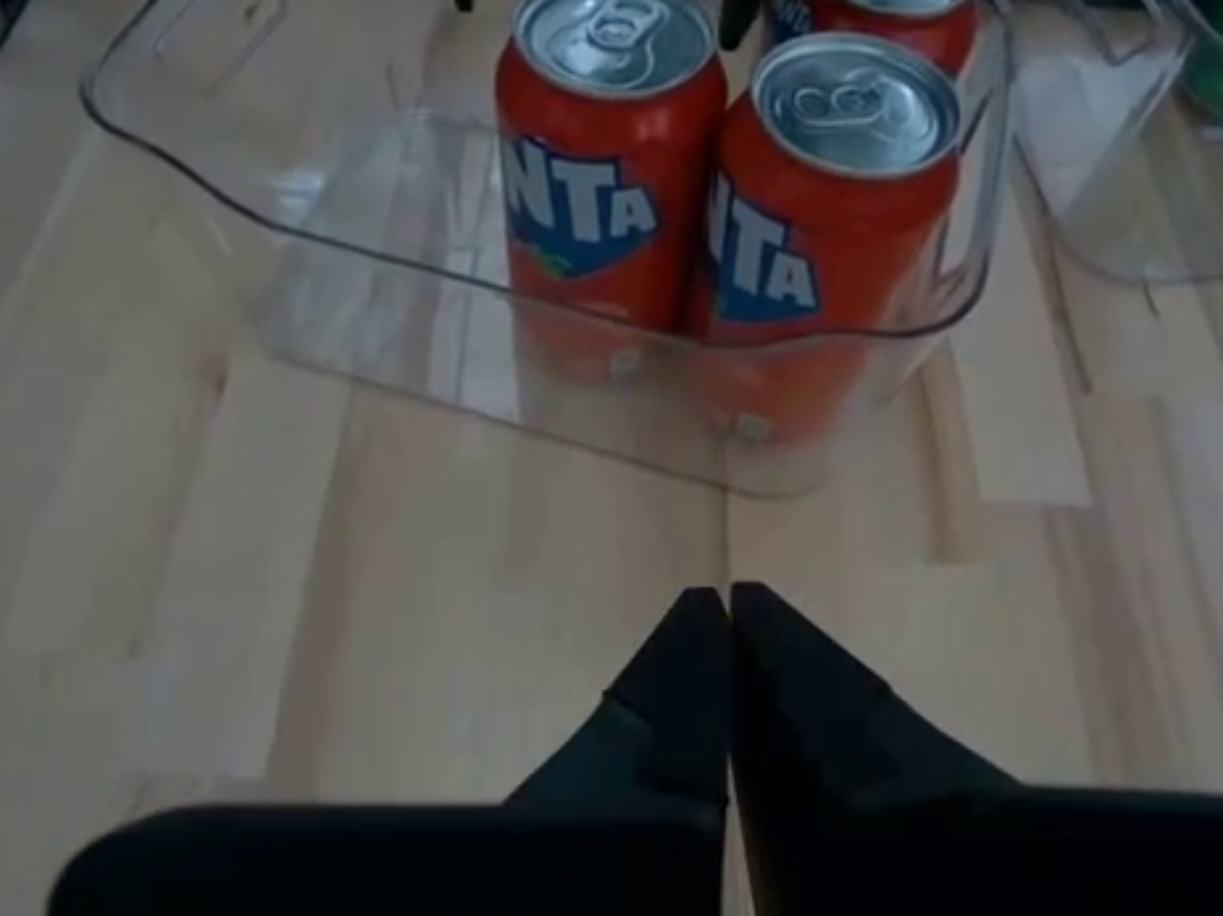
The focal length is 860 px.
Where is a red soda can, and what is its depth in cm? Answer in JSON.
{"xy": [837, 143], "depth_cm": 21.0}
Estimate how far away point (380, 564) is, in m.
0.29
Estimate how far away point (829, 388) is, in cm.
25.8
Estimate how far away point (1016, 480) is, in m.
0.31
